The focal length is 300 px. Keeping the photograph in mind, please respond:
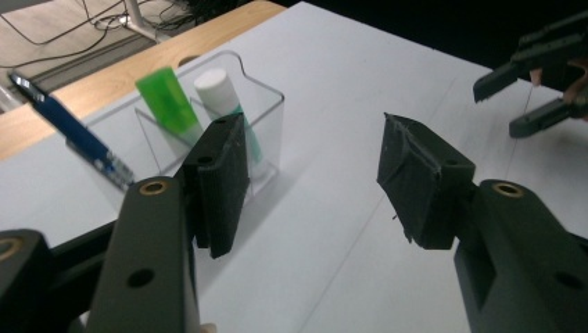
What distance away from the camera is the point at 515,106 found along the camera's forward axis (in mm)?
384

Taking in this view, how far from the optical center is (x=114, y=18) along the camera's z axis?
65.27 inches

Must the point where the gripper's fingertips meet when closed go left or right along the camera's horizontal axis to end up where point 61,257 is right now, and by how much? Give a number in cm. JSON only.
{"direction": "left", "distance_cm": 5.8}

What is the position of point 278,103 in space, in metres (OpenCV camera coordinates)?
(-0.012, -0.045, 0.216)

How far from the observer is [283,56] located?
16.68 inches

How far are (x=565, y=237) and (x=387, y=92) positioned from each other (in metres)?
0.35

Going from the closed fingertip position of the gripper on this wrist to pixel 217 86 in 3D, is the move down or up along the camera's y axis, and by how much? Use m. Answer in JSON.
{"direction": "up", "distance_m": 0.047}

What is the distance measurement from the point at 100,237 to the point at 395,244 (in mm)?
221

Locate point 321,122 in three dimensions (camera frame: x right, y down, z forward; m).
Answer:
(0.030, -0.049, 0.337)

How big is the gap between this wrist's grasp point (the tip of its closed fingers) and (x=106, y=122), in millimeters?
142

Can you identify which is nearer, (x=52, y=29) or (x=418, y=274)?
(x=418, y=274)

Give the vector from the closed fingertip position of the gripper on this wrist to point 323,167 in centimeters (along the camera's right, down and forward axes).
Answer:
(2.4, 0.5, 18.7)

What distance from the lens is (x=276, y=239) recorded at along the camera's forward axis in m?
0.24

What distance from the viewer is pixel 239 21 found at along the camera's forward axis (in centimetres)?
52.7

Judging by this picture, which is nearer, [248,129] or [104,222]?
[248,129]

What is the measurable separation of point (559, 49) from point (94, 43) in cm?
184.8

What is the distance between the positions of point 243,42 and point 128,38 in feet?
4.86

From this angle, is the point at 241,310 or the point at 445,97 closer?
the point at 241,310

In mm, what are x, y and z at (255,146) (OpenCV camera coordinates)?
(-28, -15, 219)

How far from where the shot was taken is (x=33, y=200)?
249 mm

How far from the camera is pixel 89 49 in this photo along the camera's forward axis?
4.882 feet

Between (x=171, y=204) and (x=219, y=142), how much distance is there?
1.14 inches

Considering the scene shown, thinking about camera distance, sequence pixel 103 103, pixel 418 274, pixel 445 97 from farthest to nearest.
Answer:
pixel 445 97, pixel 103 103, pixel 418 274

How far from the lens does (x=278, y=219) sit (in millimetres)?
253

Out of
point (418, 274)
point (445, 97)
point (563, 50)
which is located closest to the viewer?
point (418, 274)

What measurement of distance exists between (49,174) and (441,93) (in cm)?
44.3

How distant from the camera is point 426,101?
378 mm
